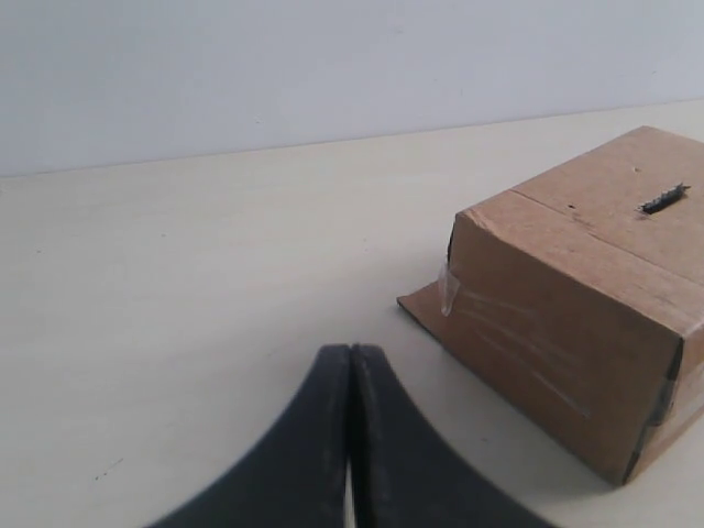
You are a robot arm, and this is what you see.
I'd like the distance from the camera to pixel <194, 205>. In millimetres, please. ~557 mm
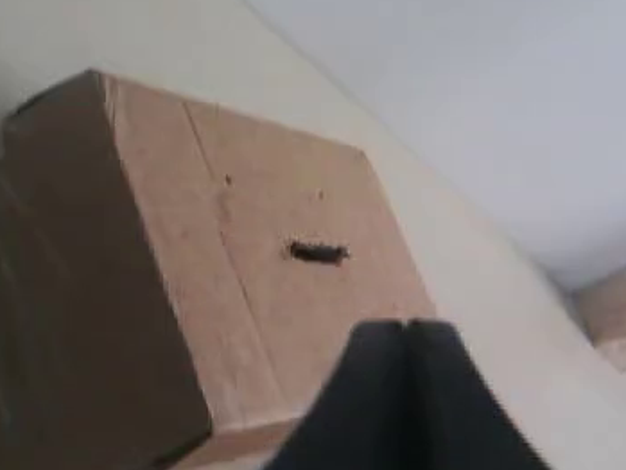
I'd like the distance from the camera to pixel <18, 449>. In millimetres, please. ~295 mm
